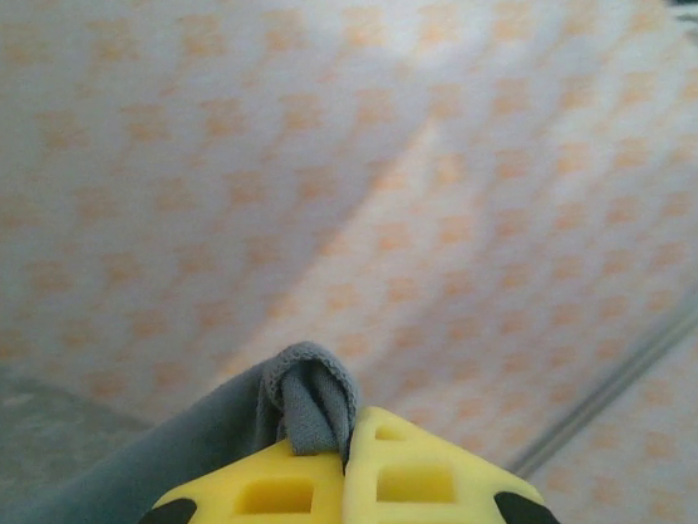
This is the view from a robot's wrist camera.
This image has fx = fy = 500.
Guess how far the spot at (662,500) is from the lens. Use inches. 31.7 in
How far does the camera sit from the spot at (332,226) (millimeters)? 692 mm
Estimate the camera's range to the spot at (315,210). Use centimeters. 67.6 cm
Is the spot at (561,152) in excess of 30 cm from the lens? Yep
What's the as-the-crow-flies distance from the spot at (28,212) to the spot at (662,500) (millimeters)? 1027 mm
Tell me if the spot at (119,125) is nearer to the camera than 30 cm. Nope
